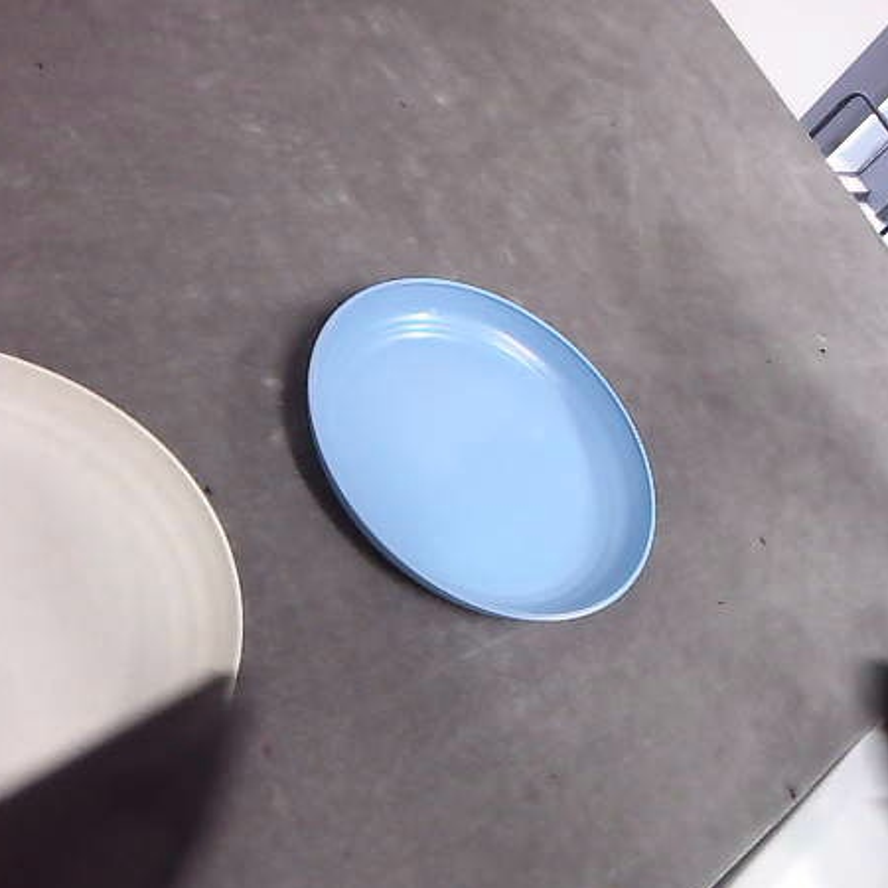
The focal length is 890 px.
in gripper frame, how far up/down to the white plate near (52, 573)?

down 7.3 cm

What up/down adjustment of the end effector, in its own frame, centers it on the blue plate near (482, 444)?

down 7.7 cm

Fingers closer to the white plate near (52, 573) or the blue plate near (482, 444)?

the white plate

